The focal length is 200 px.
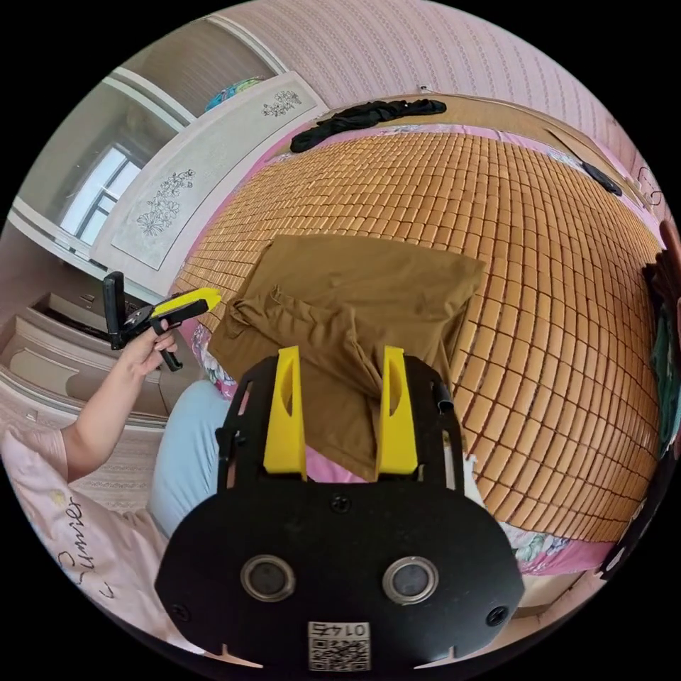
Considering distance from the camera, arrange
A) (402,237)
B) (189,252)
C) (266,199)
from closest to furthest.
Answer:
1. (402,237)
2. (266,199)
3. (189,252)

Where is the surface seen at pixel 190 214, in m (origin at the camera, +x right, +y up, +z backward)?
(-0.773, 0.679, -0.711)

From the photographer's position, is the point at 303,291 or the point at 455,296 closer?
the point at 455,296

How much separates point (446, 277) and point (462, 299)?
3.6 centimetres

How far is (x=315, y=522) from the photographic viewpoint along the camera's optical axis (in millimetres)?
39

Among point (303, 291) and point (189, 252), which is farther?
point (189, 252)

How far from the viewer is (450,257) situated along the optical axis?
224 millimetres

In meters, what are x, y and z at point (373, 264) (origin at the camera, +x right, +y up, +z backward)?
(0.047, 0.118, -0.270)

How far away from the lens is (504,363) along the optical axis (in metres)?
0.18

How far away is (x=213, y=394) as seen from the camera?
1.270ft

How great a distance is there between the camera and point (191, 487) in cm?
25.5

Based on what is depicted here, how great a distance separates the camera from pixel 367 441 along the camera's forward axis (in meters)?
0.22

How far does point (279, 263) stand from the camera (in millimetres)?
351

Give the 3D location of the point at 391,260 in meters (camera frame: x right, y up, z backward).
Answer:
(0.072, 0.121, -0.259)

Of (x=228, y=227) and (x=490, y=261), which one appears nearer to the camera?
(x=490, y=261)

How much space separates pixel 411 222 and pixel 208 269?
63.8 cm

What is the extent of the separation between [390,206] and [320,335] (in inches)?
11.08

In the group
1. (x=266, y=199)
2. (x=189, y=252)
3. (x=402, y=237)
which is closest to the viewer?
(x=402, y=237)

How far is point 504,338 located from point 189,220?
4.196 ft

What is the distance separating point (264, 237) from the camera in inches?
18.04

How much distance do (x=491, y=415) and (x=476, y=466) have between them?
2.31 inches

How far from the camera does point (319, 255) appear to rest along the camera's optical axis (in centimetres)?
31.7

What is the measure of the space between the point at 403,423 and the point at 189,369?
1889 millimetres
